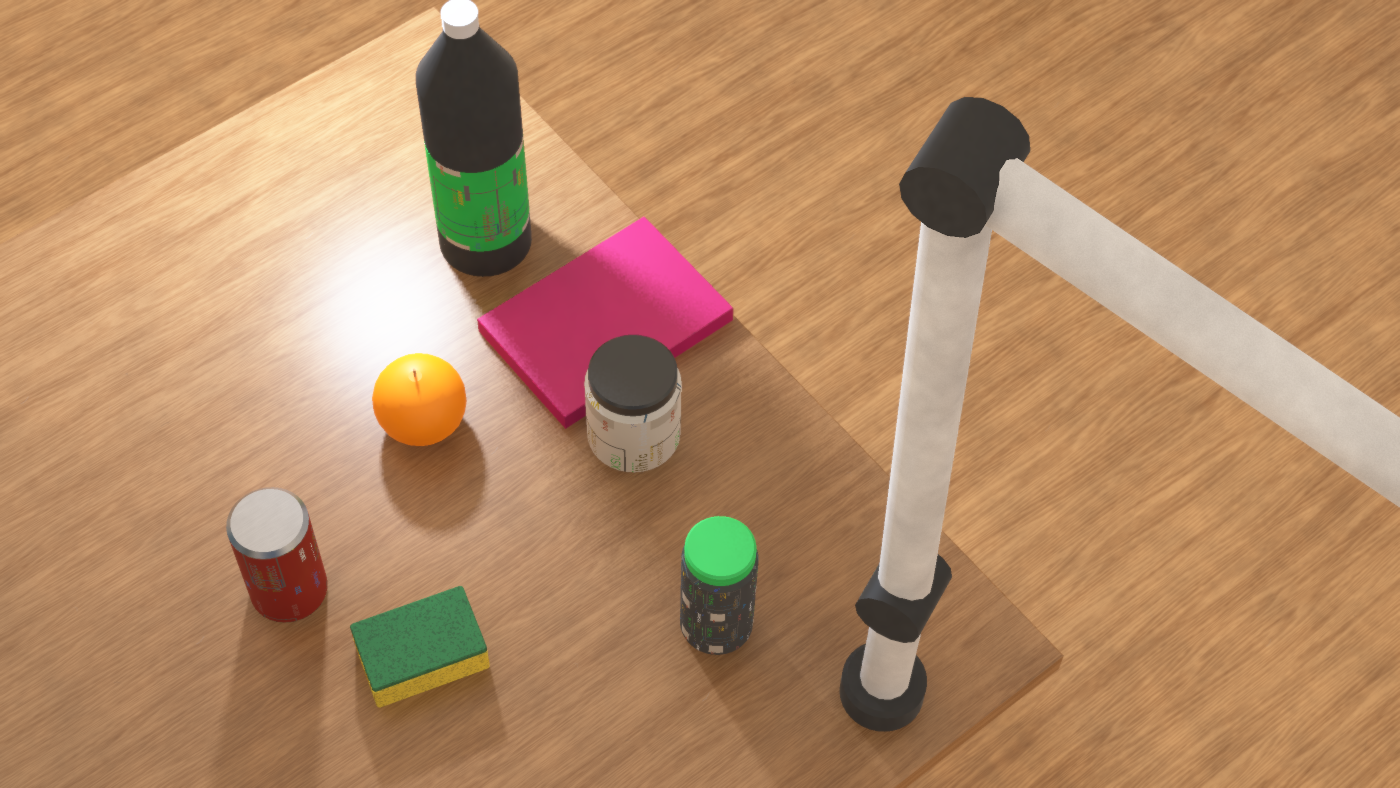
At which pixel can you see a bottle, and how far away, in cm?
(474, 146), 178.9 cm

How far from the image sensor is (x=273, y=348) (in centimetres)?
190.2

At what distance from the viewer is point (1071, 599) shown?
256.6 centimetres

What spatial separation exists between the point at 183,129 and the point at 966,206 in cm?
203.2

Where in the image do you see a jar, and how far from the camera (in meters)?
(718, 585), 1.636 meters

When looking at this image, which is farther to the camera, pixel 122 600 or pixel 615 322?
pixel 615 322

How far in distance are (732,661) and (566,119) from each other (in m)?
1.390

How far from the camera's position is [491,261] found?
193.1cm

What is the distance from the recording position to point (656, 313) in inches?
75.01

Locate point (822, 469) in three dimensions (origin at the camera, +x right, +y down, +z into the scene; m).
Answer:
(0.109, 0.067, 1.843)

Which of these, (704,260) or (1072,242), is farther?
(704,260)

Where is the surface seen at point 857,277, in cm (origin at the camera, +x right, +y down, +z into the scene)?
(21.5, -15.9, 282.6)

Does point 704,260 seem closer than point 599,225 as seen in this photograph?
No

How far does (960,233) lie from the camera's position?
3.784ft

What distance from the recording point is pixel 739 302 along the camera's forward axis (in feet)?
9.186

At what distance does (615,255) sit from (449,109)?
0.835 ft

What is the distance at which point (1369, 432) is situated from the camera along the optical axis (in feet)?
3.677

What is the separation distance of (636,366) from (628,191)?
1.158 m

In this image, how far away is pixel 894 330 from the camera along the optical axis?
278.0cm
